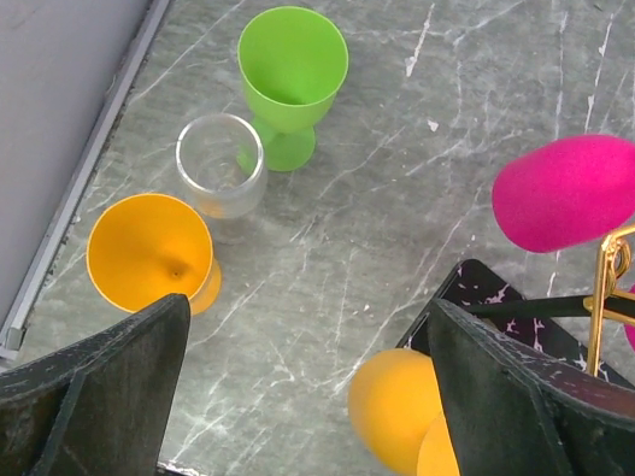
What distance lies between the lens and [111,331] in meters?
0.11

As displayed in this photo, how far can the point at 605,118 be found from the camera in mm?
573

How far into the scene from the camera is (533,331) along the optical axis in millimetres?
493

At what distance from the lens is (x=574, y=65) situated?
1.906 ft

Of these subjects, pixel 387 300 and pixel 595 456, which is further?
pixel 387 300

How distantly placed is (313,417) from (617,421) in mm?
435

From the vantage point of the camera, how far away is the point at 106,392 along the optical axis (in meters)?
0.09

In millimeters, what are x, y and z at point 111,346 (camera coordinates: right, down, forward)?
(-44, 23, 100)

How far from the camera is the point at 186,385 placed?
0.46 meters

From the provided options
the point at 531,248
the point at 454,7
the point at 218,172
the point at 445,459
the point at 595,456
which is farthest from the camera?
the point at 454,7

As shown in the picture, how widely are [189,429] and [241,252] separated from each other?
181 mm

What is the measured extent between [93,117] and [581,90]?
1.881 ft

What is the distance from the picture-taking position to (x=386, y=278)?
19.77 inches

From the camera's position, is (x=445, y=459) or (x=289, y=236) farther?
(x=289, y=236)

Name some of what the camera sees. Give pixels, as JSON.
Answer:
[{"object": "clear glass", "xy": [219, 164]}, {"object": "green glass", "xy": [292, 66]}, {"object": "orange glass", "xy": [400, 411]}]

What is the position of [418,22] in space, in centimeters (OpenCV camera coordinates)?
(12.0, -25.6, 56.4)

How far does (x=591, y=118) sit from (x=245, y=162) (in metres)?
0.45

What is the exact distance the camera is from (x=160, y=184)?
0.49 metres
